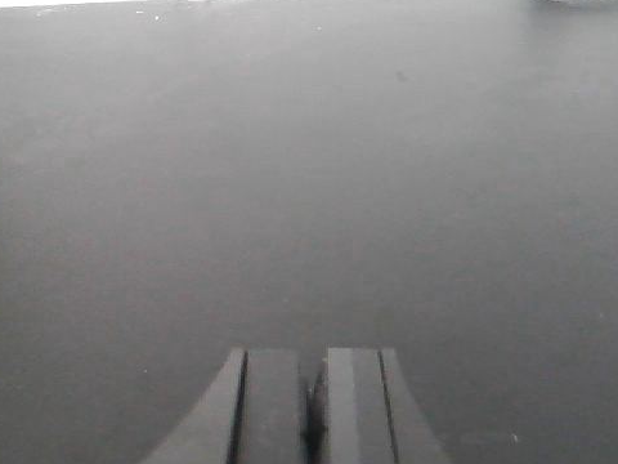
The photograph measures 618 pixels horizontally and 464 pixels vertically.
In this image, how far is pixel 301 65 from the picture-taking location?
2.091 feet

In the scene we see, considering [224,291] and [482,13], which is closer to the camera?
[224,291]

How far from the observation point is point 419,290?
0.334 meters

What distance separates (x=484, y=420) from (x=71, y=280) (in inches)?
9.31

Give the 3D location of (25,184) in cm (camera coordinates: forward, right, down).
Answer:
(46.3, -20.4, -3.4)

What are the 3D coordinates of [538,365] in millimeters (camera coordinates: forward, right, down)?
(282, 102, 59)

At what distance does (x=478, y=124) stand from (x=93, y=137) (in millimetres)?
310

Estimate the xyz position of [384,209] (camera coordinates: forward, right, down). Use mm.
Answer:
(405, 48, -14)

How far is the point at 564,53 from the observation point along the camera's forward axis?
604 millimetres

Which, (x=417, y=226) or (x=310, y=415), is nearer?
(x=310, y=415)

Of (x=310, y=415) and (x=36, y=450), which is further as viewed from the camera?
(x=36, y=450)

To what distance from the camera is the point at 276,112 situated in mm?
543

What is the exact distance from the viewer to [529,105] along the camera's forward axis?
514 millimetres

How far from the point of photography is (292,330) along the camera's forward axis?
31.3cm

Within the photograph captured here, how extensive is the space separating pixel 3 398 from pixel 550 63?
0.517 meters

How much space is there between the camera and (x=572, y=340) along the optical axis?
294 millimetres

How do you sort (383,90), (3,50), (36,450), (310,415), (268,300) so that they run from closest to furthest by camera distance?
(310,415)
(36,450)
(268,300)
(383,90)
(3,50)

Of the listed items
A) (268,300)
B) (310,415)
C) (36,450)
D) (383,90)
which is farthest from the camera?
(383,90)

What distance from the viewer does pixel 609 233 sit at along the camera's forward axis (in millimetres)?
366

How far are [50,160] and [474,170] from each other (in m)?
0.318

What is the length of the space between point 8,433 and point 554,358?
0.240 meters

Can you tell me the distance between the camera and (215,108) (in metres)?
0.560

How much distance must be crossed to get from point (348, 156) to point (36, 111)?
0.983 ft
